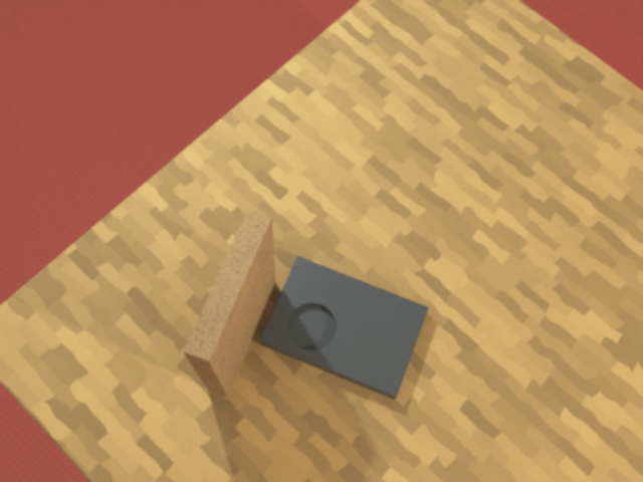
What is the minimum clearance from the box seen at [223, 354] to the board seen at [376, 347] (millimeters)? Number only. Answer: 9
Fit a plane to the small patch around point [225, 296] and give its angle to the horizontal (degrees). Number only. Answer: 0
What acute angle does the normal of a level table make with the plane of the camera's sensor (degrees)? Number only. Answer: 69
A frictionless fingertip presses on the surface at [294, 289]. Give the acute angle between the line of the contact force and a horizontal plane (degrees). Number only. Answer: 90
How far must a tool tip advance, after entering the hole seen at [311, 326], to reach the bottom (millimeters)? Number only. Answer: 7
